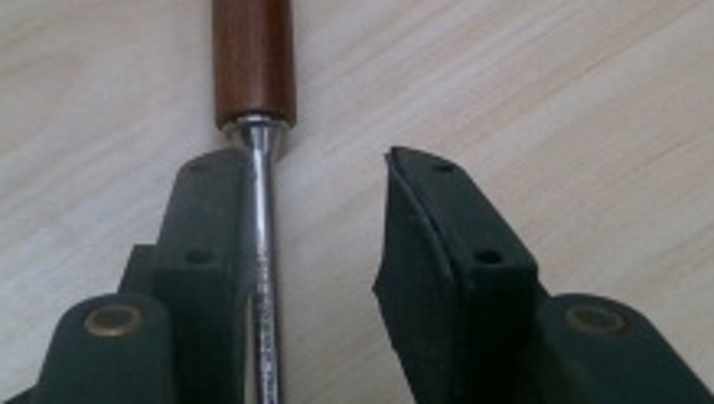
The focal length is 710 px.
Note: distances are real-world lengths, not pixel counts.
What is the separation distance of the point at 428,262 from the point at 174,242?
1.15 inches

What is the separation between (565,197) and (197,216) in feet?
0.350

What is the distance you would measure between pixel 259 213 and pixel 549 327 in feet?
0.259

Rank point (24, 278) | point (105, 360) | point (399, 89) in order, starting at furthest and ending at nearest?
1. point (399, 89)
2. point (24, 278)
3. point (105, 360)

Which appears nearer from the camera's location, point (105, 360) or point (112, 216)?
point (105, 360)

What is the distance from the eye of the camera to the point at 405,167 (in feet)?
0.315

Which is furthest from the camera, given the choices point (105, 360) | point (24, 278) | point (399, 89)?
point (399, 89)

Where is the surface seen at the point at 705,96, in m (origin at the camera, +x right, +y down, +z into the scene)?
(0.082, -0.026, 0.183)

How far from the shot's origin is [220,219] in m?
0.083

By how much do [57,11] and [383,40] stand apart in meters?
0.076

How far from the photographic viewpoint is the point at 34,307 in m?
0.137

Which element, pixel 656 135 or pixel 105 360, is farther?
pixel 656 135

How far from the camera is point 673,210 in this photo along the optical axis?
0.568 feet

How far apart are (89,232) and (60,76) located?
0.037m

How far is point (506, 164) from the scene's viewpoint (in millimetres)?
167

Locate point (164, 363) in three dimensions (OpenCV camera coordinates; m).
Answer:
(-0.018, 0.015, 0.064)

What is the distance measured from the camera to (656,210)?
0.172 metres

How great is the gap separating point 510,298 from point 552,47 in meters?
0.115

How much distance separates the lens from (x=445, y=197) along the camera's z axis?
8.9 cm

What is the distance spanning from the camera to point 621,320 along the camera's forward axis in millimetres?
77

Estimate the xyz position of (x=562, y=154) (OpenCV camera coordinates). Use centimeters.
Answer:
(4.6, -1.1, 17.1)

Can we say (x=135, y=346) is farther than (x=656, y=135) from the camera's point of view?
No

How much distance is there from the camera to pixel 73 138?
0.481 ft
